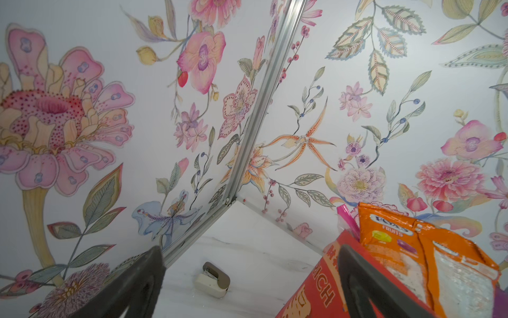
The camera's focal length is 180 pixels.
Is the packet seen at (389,237) still farther away than 3 cm along the line the tool tip is pointing? Format: JSON -> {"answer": true}
Whether the packet seen at (389,237) is to the gripper's right. Format: JSON -> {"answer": true}
